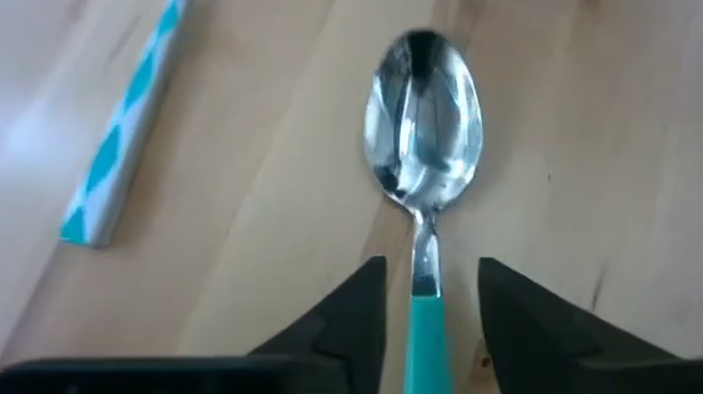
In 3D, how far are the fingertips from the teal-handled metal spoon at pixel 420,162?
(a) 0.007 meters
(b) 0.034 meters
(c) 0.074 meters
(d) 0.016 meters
(b)

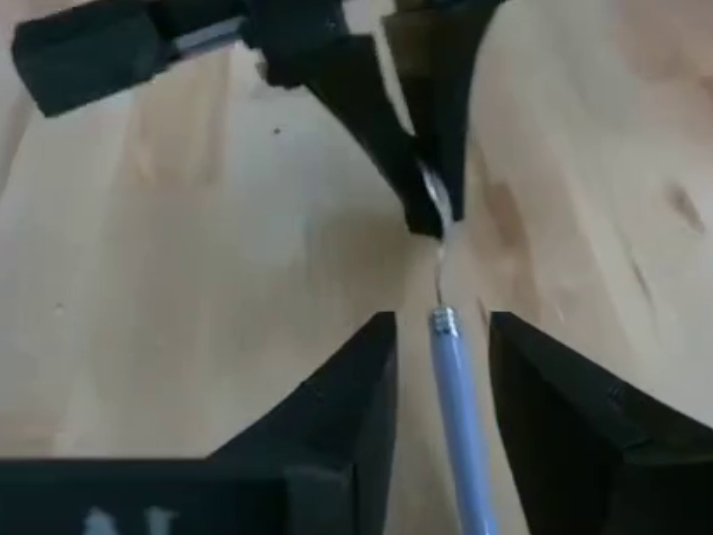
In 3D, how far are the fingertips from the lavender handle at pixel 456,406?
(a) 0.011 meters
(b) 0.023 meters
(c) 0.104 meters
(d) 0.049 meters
(d)

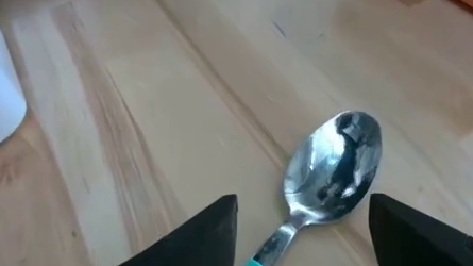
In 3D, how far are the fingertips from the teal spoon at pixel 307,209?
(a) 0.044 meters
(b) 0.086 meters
(a)

